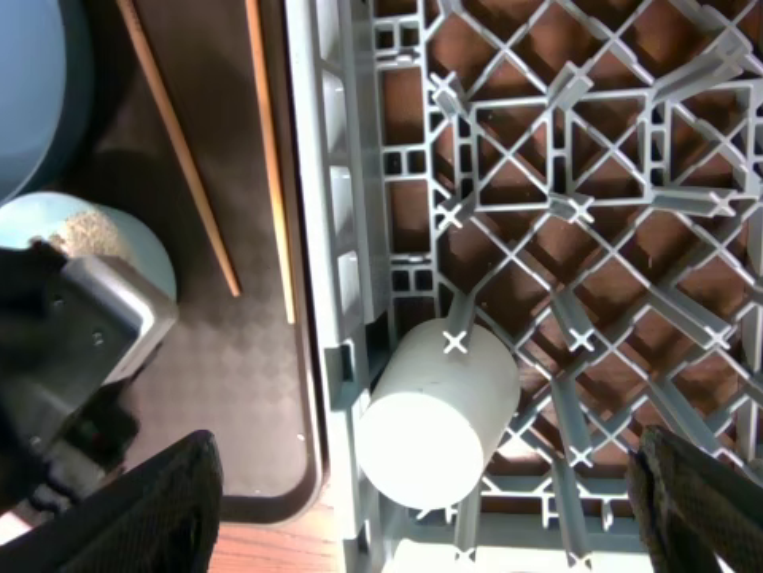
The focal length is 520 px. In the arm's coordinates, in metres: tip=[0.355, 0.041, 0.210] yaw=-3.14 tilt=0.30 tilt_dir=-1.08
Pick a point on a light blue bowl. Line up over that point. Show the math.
Light blue bowl: pixel (3, 66)
Spot straight below the gripper: (471, 286)
Gap right in the image ≈ -0.298 m
Gap up in the image ≈ 0.131 m
Image right, in the arm's axes = (cos(yaw), sin(yaw)) = (cos(-3.14), sin(-3.14)) = (-1.000, -0.002)
Image up, in the arm's axes = (-sin(yaw), cos(yaw)) = (0.002, -1.000)
Move = gap right · image right + gap up · image up = -0.298 · (-1.000, -0.002) + 0.131 · (0.002, -1.000) = (0.298, -0.130) m
New position = tip + move = (0.355, 0.041) + (0.298, -0.130) = (0.653, -0.089) m
Length of the move = √(0.298² + (-0.130)²) = 0.325 m
Lined up before moving (within 0.02 m)? 0.325 ≥ 0.02, so no
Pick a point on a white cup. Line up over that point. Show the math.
White cup: pixel (434, 420)
Spot straight below the gripper: (471, 286)
Gap right in the image ≈ -0.011 m
Gap up in the image ≈ -0.046 m
Image right, in the arm's axes = (cos(yaw), sin(yaw)) = (cos(-3.14), sin(-3.14)) = (-1.000, -0.002)
Image up, in the arm's axes = (-sin(yaw), cos(yaw)) = (0.002, -1.000)
Move = gap right · image right + gap up · image up = -0.011 · (-1.000, -0.002) + (-0.046) · (0.002, -1.000) = (0.011, 0.046) m
New position = tip + move = (0.355, 0.041) + (0.011, 0.046) = (0.366, 0.087) m
Length of the move = √(0.011² + 0.046²) = 0.047 m
Lined up before moving (within 0.02 m)? 0.047 ≥ 0.02, so no
